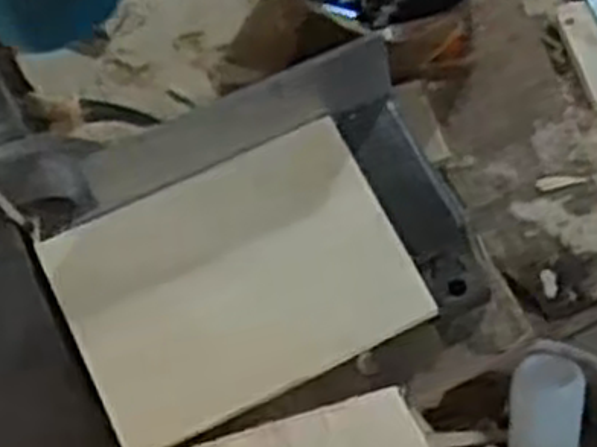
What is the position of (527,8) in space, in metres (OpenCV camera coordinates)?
(0.153, -0.145, 0.738)

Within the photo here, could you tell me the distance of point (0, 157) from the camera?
65.4cm

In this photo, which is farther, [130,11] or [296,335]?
[130,11]

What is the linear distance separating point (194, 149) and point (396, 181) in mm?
114

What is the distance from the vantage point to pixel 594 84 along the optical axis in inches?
27.77

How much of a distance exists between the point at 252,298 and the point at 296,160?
0.275 ft

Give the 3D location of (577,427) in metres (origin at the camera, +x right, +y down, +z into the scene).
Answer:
(0.275, 0.203, 1.084)

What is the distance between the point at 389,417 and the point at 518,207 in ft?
0.661

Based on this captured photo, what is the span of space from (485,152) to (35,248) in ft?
0.894

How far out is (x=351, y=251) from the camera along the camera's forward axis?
61.4cm

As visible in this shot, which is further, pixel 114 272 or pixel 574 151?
pixel 574 151

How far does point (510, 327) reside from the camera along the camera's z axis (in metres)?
0.662

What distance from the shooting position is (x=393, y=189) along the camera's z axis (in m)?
0.632

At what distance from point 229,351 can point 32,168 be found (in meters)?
0.157

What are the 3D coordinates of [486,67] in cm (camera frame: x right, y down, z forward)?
(12.1, -10.1, 71.8)

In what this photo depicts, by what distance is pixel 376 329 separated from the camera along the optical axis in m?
0.605

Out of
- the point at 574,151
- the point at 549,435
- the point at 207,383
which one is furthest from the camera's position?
the point at 549,435

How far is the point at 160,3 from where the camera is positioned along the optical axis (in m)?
0.748

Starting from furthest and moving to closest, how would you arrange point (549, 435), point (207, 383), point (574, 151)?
point (549, 435)
point (574, 151)
point (207, 383)

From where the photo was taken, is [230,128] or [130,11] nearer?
[230,128]

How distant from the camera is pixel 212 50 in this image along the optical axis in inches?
28.89

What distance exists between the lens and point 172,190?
2.051ft

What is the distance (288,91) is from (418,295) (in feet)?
0.444
